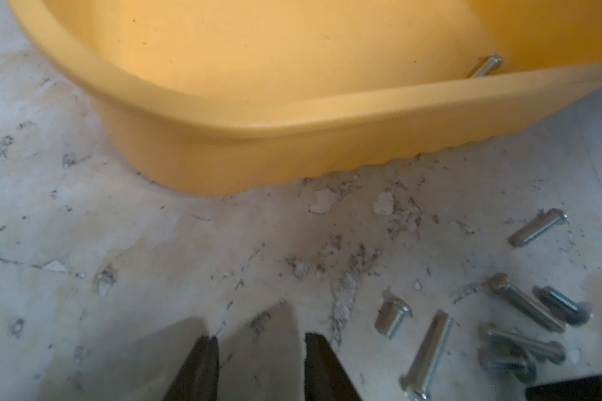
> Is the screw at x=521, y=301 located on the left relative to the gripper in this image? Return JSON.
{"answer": false}
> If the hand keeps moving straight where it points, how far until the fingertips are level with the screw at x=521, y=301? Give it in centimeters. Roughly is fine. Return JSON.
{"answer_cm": 3}
